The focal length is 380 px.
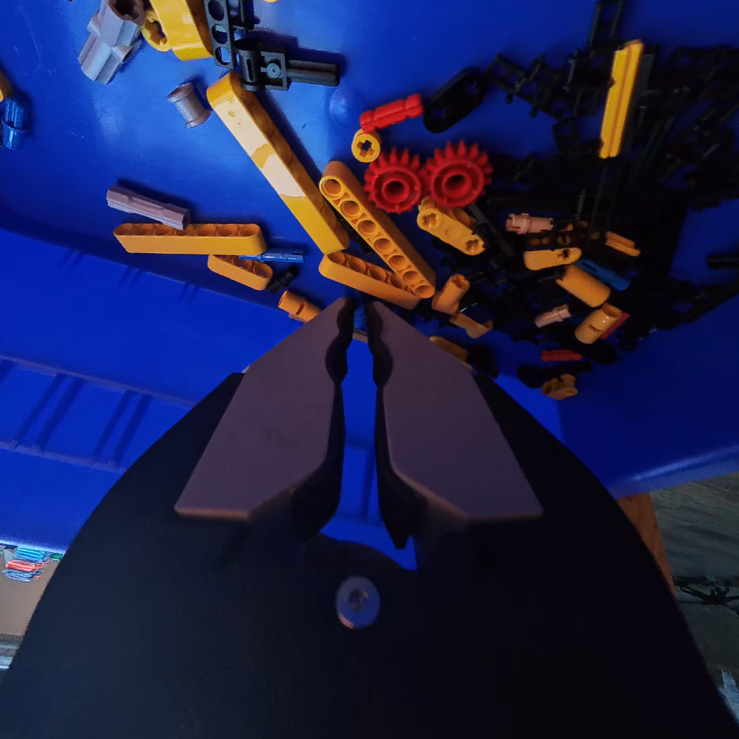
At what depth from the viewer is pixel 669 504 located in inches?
98.16

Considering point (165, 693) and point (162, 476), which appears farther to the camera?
point (162, 476)

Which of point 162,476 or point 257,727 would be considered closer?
point 257,727

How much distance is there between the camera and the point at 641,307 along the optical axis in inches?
5.14

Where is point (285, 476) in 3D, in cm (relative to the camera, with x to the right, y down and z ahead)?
(-1.6, 1.9, 7.2)

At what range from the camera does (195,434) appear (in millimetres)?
80

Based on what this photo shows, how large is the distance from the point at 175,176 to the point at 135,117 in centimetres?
1.8

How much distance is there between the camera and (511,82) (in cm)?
8.0

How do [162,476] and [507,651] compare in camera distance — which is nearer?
[507,651]

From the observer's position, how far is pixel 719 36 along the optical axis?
0.231ft

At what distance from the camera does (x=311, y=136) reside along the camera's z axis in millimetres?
97

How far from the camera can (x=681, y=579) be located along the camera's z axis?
3.85 m

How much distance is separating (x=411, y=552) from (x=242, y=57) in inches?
6.13

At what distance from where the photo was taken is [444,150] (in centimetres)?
9.4

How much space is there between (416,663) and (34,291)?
17.2cm

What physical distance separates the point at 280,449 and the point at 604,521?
0.06 meters

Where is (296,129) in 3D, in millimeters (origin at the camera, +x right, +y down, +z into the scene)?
(-20, -65, 96)

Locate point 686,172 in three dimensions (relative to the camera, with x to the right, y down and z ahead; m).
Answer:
(0.079, -0.050, 0.093)

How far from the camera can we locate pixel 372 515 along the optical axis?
14.6cm

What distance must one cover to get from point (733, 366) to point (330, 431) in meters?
0.13

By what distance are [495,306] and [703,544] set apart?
13.081 ft
